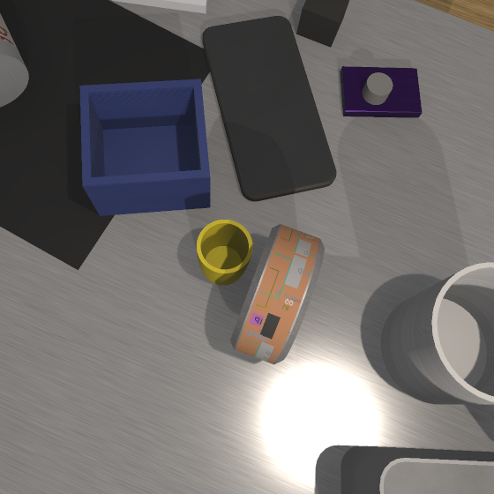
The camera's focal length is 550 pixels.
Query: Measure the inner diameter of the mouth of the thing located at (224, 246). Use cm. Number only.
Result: 3.1
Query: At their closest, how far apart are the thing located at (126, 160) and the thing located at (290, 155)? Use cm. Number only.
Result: 1.6
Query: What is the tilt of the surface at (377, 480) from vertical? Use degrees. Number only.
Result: 2
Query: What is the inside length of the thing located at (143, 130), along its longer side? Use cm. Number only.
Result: 7.0
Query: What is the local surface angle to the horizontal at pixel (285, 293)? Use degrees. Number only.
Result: 10
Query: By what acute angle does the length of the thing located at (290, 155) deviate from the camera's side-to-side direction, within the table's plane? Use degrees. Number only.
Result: 76
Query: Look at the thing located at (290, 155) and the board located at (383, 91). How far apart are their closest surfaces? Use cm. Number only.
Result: 2.1
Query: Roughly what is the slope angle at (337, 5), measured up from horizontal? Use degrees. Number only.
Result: 0
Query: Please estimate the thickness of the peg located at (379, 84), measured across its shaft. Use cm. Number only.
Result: 2.0
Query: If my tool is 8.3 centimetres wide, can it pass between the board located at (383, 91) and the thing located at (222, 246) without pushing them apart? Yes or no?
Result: yes
